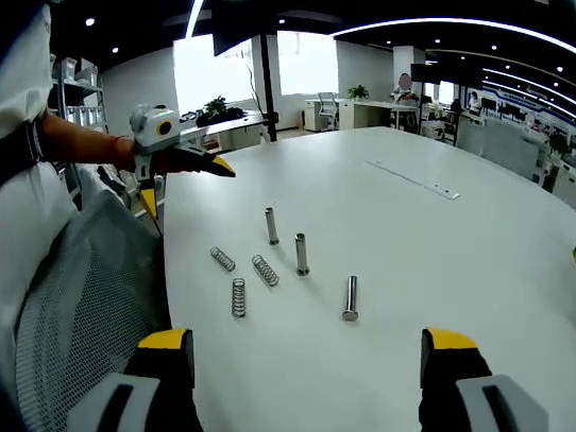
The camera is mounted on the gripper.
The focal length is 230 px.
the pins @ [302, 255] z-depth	10.5 inches
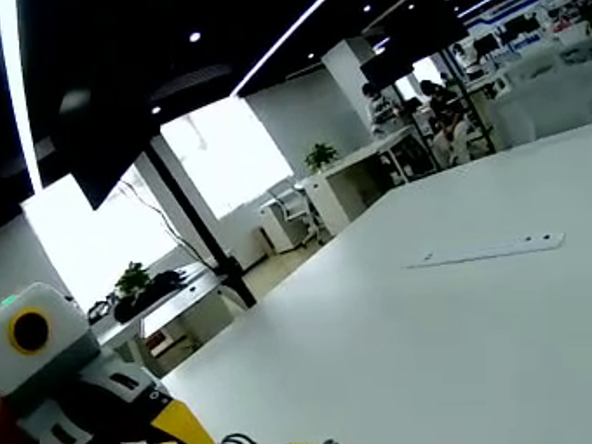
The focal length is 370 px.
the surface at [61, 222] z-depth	157.6 inches
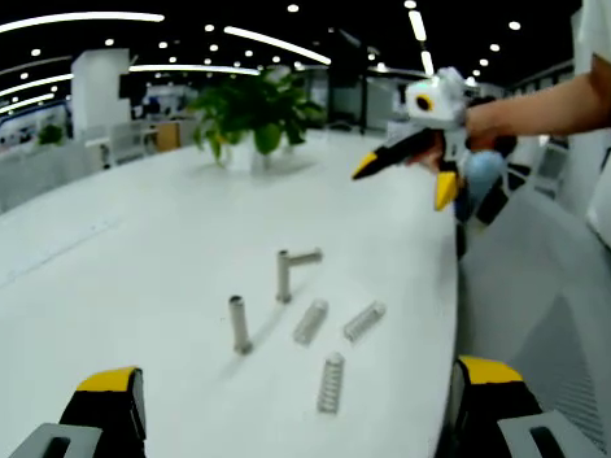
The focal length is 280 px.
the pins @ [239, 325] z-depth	8.1 inches
